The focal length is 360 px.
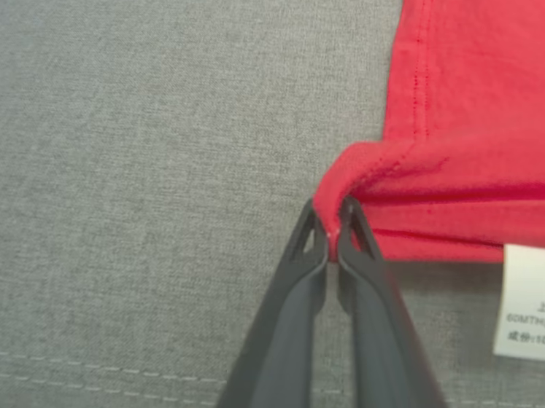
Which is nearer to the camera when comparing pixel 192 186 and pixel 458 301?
pixel 458 301

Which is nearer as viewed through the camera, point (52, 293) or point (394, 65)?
point (52, 293)

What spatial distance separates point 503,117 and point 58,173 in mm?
182

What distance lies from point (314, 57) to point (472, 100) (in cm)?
7.6

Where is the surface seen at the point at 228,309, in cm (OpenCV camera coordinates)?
(-1.4, 3.5, 12.4)

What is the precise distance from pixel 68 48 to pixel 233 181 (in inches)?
4.68

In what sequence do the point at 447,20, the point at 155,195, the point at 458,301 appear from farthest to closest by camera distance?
1. the point at 447,20
2. the point at 155,195
3. the point at 458,301

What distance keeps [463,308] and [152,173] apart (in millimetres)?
125

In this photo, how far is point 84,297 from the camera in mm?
130

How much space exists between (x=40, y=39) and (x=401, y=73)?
0.602 feet

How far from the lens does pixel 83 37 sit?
189 mm

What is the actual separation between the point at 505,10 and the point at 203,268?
20.2 centimetres

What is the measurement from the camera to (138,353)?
12.3cm

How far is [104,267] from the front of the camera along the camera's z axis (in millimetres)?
132

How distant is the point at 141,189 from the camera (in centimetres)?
14.3

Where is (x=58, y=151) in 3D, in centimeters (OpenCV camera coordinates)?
(-8.6, -2.1, 15.3)

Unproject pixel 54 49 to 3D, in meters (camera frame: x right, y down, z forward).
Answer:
(-0.108, -0.078, 0.186)

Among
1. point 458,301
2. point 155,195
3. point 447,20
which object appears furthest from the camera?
point 447,20

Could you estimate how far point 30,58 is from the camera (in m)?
0.183

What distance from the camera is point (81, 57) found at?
18.0 centimetres

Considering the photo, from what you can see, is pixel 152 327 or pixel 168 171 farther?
pixel 168 171

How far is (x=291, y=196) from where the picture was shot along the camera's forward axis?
13.6 centimetres

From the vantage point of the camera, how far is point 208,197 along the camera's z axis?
139 millimetres
